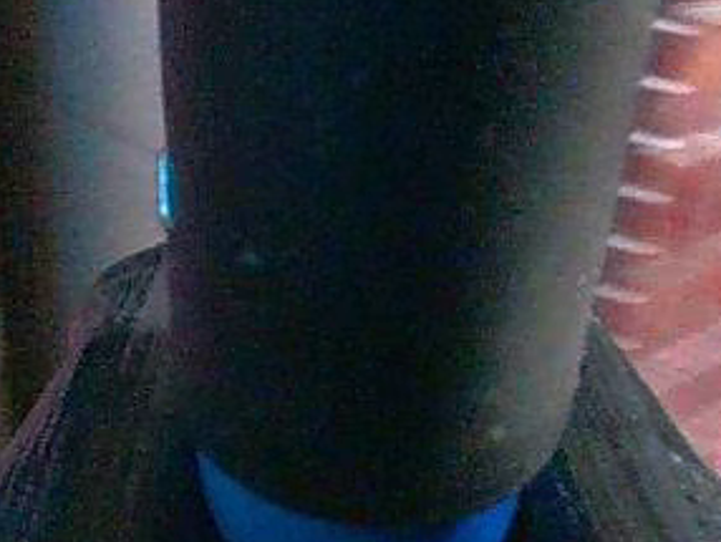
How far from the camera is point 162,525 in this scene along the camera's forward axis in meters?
0.060

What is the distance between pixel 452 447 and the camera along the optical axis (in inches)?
2.29

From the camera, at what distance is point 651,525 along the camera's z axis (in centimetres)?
6.4

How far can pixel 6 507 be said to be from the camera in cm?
6.1

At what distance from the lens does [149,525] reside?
0.060 m

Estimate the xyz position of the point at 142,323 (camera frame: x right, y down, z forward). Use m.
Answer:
(-0.015, 0.004, 0.072)

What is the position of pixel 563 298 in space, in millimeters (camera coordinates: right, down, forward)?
(11, 1, 58)

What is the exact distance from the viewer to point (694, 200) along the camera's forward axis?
0.428m

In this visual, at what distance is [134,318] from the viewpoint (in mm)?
72

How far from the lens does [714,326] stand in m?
0.497

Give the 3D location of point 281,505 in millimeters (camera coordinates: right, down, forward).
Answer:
(-5, 14, 60)

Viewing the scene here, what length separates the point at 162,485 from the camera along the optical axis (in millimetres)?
62
